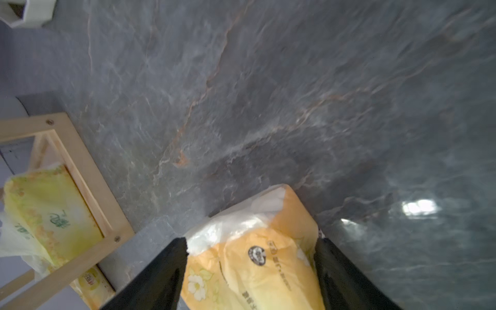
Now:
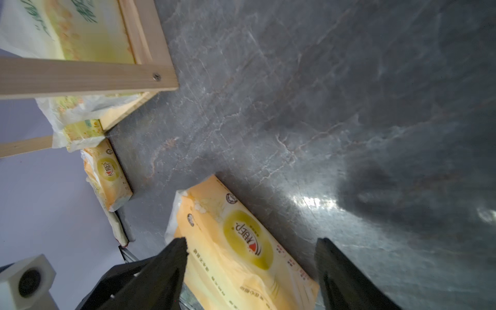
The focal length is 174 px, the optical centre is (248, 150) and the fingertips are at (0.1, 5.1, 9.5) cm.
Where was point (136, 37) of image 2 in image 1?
[99, 216]
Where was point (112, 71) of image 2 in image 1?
[85, 258]
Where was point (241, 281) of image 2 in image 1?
out of view
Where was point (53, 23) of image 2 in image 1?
[41, 243]
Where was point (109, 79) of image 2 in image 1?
[84, 264]
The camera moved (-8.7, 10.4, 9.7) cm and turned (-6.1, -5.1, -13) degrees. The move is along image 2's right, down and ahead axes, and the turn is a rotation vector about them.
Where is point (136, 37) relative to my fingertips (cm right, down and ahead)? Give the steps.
Match in image 1: (99, 216)
Lens distortion: small, but non-square pixels can throw off triangulation
Depth by eye ~ 15.2 cm
Right of the camera ~ -9.9 cm
Down from the camera ~ -9.2 cm
From the fingertips = (right, down, depth) - fingertips = (-9.9, -9.2, 15.2) - (0.1, 5.1, 9.5) = (-10.0, -14.3, 5.7) cm
Would closing now pinch that exact spot? no
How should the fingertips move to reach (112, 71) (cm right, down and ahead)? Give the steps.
Match in image 1: (85, 258)
Lens distortion: small, but non-square pixels can throw off triangulation
Depth by eye ~ 12.9 cm
Right of the camera ~ -10.2 cm
Down from the camera ~ -5.4 cm
From the fingertips = (right, down, depth) - fingertips = (-10.2, -5.4, 12.9) - (0.1, 5.1, 9.5) = (-10.3, -10.5, 3.4) cm
Would closing now pinch that exact spot? no
